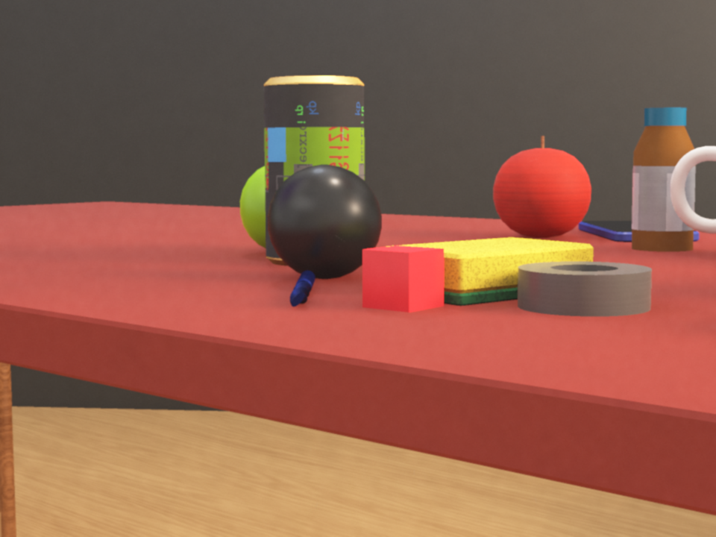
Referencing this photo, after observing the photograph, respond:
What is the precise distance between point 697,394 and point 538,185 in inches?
23.38

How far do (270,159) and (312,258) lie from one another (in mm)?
126

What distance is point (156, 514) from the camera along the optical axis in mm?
2611

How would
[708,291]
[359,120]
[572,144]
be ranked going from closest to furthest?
[708,291], [359,120], [572,144]

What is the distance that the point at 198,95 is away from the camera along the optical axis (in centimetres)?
353.9

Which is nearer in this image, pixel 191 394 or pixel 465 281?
pixel 191 394

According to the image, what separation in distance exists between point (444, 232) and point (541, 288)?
1.694ft

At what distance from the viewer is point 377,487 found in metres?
2.815

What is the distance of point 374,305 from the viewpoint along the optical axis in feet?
1.832

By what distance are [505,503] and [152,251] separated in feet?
6.420

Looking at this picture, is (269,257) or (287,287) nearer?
(287,287)

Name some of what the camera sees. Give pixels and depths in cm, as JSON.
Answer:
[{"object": "ball", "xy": [324, 221], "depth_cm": 64.8}]

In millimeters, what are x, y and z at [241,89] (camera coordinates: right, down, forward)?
(-352, -541, 3522)

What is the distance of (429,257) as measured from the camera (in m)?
0.556

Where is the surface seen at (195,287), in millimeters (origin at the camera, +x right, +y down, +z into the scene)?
(-90, 11, 647)

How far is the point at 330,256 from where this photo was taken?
2.150 feet

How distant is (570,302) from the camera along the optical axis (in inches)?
20.92

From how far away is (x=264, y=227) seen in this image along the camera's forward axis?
0.822 metres
